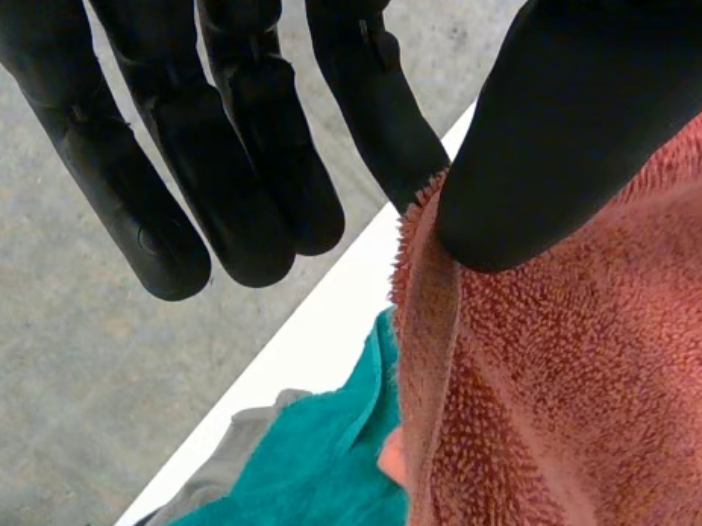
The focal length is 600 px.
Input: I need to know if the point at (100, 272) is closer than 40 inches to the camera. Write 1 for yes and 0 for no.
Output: 1
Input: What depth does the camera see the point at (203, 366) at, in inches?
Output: It's about 26.8 inches away.
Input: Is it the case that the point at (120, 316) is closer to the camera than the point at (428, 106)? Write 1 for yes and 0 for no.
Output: 1
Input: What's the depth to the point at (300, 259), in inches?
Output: The point at (300, 259) sits about 27.9 inches away.
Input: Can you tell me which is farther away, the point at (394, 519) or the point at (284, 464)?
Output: The point at (284, 464) is more distant.
